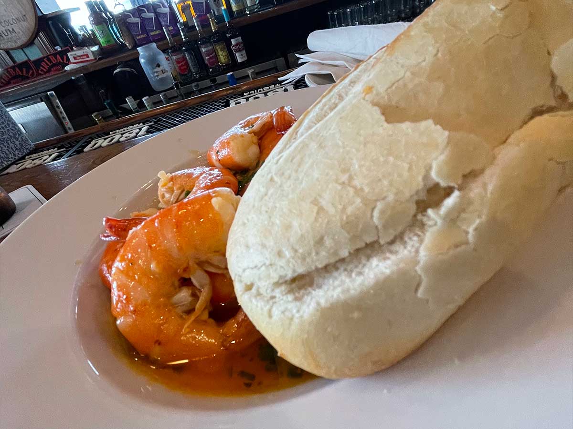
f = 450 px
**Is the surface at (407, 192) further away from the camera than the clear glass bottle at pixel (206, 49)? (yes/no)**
no

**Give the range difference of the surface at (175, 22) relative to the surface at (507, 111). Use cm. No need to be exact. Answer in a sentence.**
It's 164 centimetres deeper.

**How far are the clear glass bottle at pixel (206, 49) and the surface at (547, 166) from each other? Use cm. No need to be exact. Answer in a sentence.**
They're about 178 centimetres apart.

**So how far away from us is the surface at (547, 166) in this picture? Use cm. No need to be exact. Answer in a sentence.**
The surface at (547, 166) sits about 47 centimetres away.

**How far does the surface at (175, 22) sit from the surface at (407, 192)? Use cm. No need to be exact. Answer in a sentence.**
It's about 199 centimetres.

